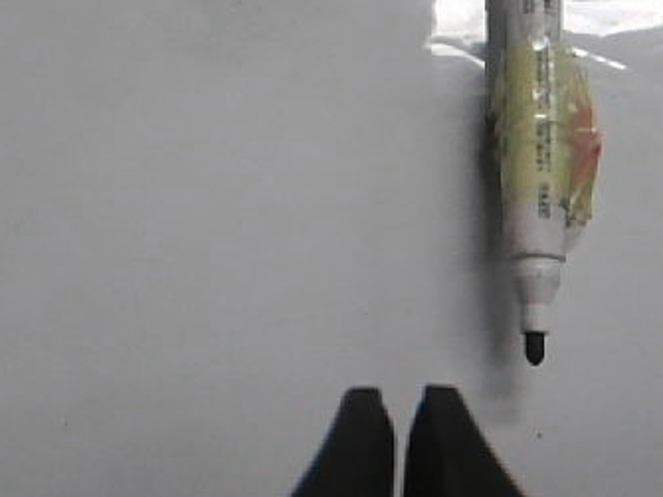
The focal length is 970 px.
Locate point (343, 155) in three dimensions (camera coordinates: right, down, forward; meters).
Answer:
(0.003, -0.027, 0.284)

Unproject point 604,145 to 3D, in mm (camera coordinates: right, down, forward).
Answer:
(82, -31, 286)

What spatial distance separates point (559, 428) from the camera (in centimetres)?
26.6

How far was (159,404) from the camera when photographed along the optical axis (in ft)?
0.893

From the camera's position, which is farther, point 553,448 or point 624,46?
point 624,46

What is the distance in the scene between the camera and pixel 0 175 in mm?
287

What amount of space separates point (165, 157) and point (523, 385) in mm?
121

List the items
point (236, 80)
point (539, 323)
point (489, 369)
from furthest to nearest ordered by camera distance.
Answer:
point (236, 80)
point (489, 369)
point (539, 323)

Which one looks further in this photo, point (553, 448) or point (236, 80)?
point (236, 80)

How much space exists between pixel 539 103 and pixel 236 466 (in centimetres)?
12.6

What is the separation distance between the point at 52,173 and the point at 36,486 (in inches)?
3.36

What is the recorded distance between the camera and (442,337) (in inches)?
10.72

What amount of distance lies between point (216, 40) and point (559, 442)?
0.502 ft

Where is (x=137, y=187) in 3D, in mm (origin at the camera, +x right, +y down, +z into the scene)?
(-55, -18, 284)

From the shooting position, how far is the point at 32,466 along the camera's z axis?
27.1 cm

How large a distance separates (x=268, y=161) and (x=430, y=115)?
0.050m

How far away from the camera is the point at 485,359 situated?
10.66 inches

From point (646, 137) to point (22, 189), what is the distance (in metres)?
0.183

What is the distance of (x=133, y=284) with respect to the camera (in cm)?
27.8

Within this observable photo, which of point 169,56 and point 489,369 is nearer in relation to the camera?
point 489,369

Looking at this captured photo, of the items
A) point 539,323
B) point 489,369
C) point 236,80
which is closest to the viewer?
point 539,323

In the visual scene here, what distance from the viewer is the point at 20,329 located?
277mm

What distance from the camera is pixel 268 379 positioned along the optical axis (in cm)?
27.3
